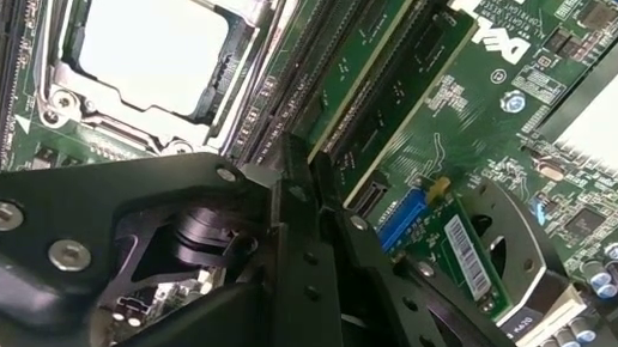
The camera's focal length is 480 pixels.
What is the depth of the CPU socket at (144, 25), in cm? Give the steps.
Real size: about 7.8 cm
Edges: (47, 10), (278, 47)
Size in pixels = sqrt((278 - 47)^2 + (47 - 10)^2) = 234 px
Distance = focal length * real size / size in pixels = 480 * 7.8 / 234 = 16.0 cm
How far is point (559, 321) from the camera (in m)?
0.203
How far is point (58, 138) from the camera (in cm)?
18.7
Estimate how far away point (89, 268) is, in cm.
7.3
